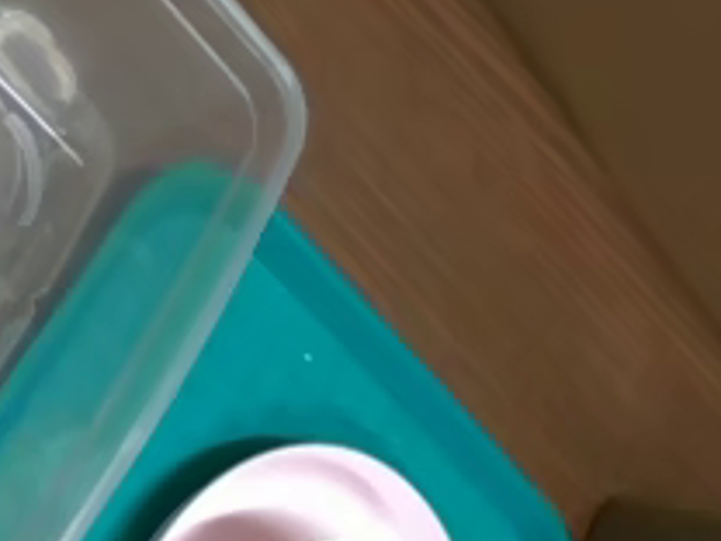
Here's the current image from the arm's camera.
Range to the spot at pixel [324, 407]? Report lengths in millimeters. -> 468 millimeters
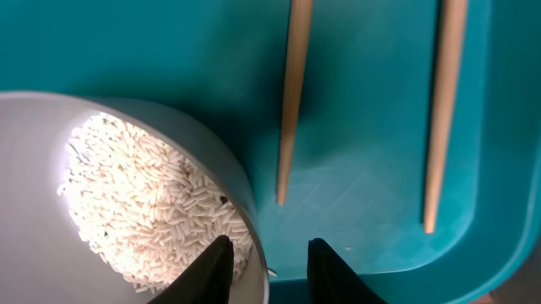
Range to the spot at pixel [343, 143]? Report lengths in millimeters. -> 115 millimeters
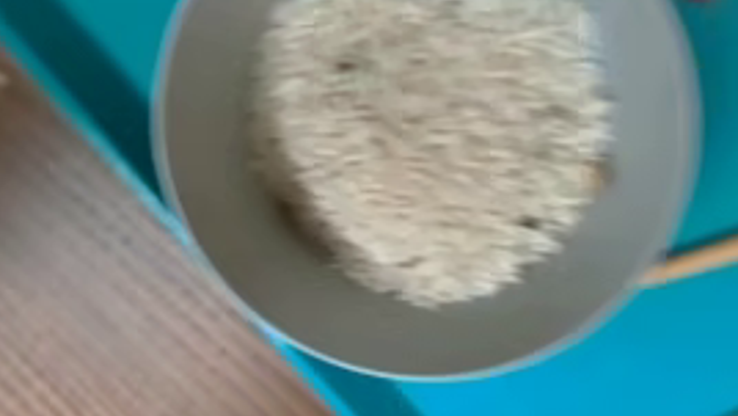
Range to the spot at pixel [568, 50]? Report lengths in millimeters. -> 226 millimeters
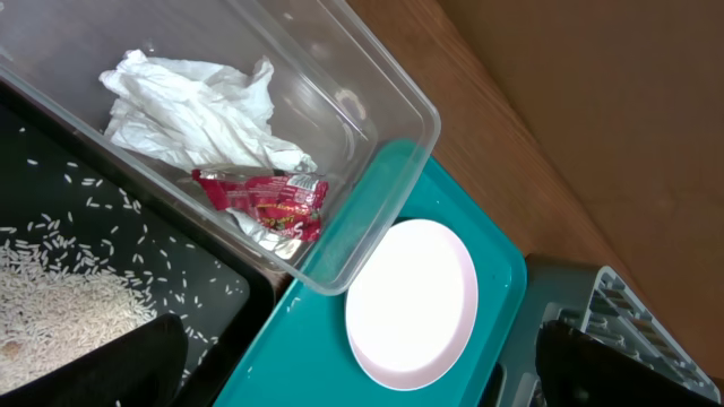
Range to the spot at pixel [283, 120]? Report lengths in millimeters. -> 352 millimeters
